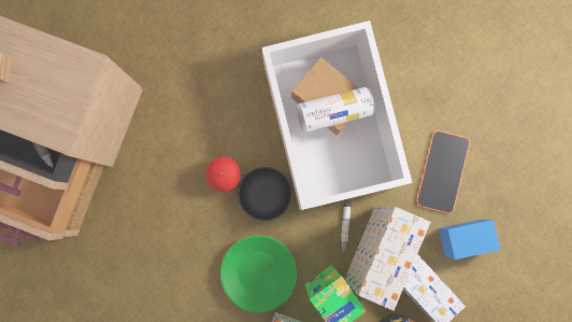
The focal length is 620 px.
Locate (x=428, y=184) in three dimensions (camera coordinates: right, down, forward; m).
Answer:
(0.277, 0.046, 1.217)

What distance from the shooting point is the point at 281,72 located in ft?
4.057

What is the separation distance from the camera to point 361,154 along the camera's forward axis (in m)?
1.226

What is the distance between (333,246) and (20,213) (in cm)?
58.6

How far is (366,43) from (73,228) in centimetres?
65.2

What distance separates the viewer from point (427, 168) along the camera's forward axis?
1.220 meters

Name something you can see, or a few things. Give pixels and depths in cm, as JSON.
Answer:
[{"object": "block", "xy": [469, 239], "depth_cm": 115.0}, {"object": "box", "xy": [386, 255], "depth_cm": 99.8}, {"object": "can", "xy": [335, 109], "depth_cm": 110.3}]

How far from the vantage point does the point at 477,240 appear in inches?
45.26

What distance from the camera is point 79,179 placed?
43.13 inches

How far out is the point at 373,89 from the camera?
1187 mm

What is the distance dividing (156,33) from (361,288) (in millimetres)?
647

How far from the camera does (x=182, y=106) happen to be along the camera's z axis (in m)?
1.232

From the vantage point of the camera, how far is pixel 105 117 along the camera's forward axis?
1075 millimetres

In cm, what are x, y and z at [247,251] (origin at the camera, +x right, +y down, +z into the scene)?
(-7.4, 17.7, 120.4)
